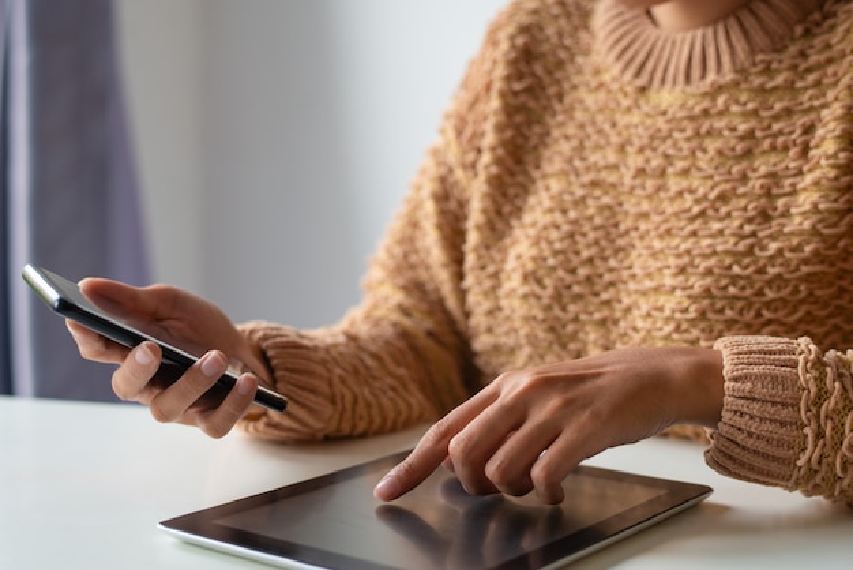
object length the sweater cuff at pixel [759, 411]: 3 inches
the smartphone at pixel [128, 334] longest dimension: 6 inches
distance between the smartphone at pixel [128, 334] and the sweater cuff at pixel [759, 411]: 13 inches
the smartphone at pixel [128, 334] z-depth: 35 inches
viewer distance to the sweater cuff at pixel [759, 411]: 35 inches
